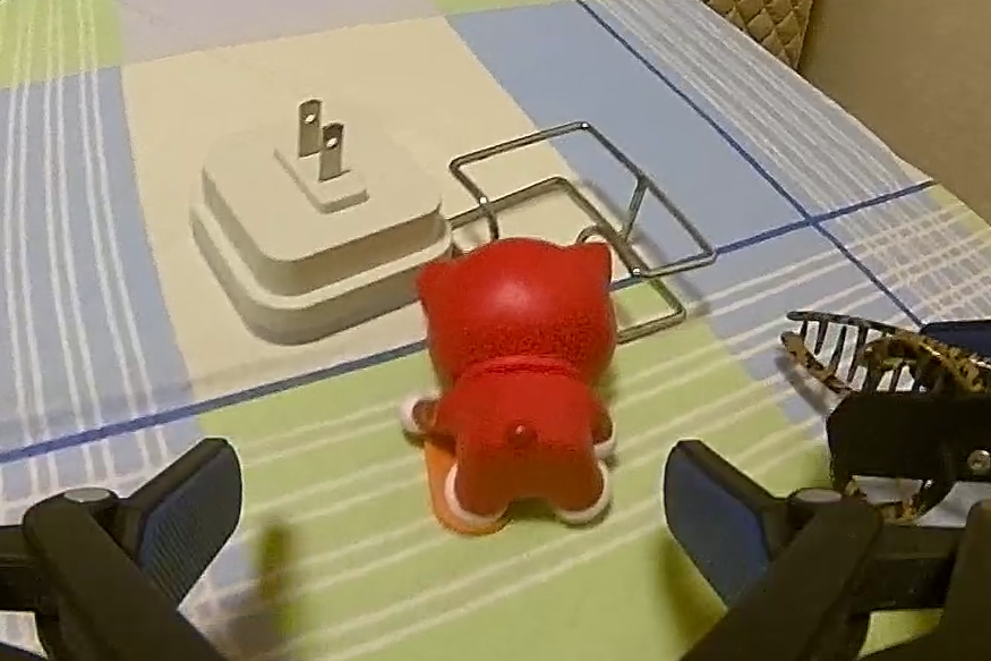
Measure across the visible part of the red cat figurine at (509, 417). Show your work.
Physical span ≈ 6.7 cm
Edge pixels: (504, 520), (518, 238)
Span in the image = sqrt((518 - 504)^2 + (520 - 238)^2) = 282 px
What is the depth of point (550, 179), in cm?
28.8
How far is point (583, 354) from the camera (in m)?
0.20
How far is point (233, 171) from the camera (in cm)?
22.9
